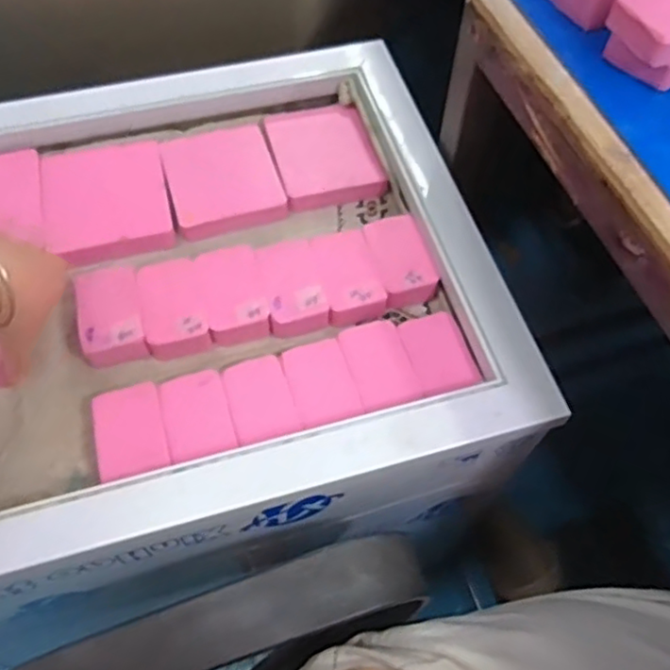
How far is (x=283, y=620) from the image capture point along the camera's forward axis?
1.270 feet

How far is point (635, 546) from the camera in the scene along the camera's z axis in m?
0.951

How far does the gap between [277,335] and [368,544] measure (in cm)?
18.0

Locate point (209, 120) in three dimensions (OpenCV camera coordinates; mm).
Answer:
(-116, -199, 611)

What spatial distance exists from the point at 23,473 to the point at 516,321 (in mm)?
363

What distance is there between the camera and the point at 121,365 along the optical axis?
496 mm

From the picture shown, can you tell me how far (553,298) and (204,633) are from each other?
0.897m

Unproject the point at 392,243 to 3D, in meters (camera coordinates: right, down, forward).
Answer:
(0.046, -0.074, 0.533)

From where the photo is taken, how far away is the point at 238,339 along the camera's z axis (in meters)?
0.513

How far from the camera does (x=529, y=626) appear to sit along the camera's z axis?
0.454 meters

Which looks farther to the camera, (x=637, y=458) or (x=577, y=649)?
(x=637, y=458)

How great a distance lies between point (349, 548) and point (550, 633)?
6.14 inches

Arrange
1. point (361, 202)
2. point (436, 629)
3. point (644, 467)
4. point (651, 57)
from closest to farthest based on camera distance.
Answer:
point (651, 57) → point (436, 629) → point (361, 202) → point (644, 467)

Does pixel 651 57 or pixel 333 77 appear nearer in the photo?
pixel 651 57

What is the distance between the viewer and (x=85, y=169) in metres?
0.573

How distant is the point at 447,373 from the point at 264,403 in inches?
5.28

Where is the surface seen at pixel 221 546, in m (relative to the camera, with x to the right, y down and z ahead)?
(-0.081, 0.151, 0.467)

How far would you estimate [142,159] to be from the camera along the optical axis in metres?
0.577

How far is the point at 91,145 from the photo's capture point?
58.9 centimetres

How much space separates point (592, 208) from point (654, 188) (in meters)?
0.042

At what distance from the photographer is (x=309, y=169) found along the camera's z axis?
58.2 cm

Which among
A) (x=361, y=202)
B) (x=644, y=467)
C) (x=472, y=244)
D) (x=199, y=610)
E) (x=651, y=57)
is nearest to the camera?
(x=651, y=57)

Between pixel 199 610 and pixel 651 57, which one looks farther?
pixel 199 610
